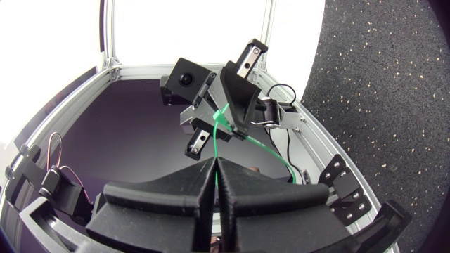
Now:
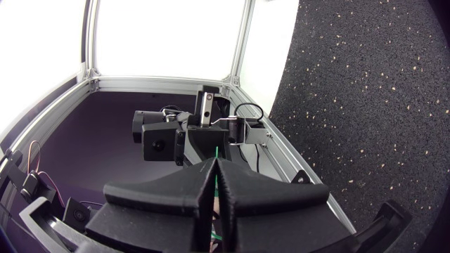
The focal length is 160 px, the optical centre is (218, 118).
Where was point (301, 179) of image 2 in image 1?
[337, 163]
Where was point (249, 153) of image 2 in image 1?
[278, 139]
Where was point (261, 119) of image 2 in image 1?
[293, 103]
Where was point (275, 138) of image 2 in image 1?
[309, 123]
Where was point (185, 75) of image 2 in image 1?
[211, 60]
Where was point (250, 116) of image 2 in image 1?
[282, 99]
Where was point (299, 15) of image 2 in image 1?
[328, 1]
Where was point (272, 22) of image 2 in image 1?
[299, 7]
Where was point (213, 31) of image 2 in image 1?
[237, 15]
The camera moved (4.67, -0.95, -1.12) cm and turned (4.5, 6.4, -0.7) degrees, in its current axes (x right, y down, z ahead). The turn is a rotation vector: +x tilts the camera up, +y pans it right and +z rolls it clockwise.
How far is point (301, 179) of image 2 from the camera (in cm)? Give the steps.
Match in image 1: (337, 163)
Lens distortion: too large to triangulate
Estimated depth ≈ 30.1 cm
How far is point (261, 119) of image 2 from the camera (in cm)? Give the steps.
Match in image 1: (293, 103)
Lens distortion: too large to triangulate
Estimated depth ≈ 49.8 cm
